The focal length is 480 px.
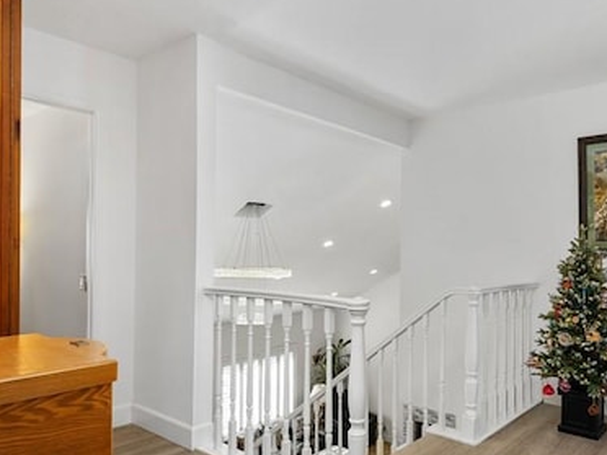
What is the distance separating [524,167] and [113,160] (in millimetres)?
2994

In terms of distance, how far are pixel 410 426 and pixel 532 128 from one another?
8.14ft

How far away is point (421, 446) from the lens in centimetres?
271

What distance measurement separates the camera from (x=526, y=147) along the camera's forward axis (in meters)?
3.63

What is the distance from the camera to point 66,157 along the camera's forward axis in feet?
13.3

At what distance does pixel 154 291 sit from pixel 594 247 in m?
2.85

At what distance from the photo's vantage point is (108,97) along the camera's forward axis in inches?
134

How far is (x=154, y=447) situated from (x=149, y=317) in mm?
795

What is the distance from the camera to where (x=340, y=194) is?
19.0 ft

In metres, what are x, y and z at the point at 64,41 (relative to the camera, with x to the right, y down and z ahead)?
(-1.39, -1.11, 3.24)

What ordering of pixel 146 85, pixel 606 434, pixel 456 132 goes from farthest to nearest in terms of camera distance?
pixel 456 132 → pixel 146 85 → pixel 606 434

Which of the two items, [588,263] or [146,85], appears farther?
[146,85]

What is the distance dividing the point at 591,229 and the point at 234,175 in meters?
3.16

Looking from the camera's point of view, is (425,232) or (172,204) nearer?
(172,204)

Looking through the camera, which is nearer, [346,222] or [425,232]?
[425,232]

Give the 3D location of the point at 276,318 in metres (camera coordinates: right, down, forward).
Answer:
(-0.35, 1.38, 7.32)

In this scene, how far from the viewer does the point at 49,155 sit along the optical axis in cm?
429

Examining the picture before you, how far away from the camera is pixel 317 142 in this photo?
4674 millimetres

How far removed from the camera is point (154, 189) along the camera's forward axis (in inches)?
130

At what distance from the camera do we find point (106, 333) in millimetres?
3305

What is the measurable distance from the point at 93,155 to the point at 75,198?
61 centimetres

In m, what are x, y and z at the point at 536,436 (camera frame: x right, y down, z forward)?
(1.47, 1.32, 2.75)

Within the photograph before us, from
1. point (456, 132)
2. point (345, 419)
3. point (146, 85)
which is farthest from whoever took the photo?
point (345, 419)
